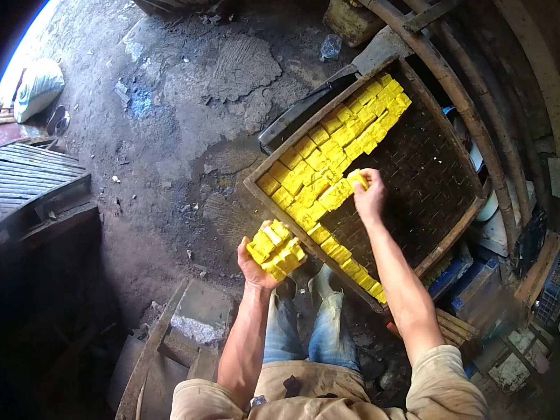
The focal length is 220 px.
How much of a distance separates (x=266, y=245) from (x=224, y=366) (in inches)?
10.08

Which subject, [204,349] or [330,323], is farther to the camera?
[204,349]

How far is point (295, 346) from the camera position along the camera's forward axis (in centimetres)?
54.9

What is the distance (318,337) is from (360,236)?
347 millimetres

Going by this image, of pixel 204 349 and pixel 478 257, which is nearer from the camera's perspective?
pixel 204 349

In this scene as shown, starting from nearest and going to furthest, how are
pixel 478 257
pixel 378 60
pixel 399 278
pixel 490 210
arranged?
pixel 399 278, pixel 378 60, pixel 490 210, pixel 478 257

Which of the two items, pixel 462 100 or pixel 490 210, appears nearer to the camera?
pixel 462 100

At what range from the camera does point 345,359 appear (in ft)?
1.602

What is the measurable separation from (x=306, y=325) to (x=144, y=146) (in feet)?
4.641

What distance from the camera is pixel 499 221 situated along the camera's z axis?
2.136ft

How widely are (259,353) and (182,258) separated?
88.6 cm

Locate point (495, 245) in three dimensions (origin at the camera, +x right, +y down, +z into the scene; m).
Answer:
(0.992, 0.165, 0.611)

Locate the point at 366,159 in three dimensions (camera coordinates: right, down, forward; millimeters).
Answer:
(222, -132, 521)

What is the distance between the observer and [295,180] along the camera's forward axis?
53.0 cm

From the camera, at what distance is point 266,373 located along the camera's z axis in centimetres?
42.4

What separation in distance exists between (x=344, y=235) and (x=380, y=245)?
175 millimetres

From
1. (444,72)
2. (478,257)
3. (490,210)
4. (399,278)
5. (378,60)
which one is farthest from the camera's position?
(478,257)

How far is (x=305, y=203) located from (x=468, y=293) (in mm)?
1102

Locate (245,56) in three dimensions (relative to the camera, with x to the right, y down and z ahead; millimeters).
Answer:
(-192, -743, 852)

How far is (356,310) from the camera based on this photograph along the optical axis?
1245 millimetres

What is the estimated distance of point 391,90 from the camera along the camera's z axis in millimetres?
462

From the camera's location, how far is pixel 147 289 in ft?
3.455

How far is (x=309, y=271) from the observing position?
1.122 m
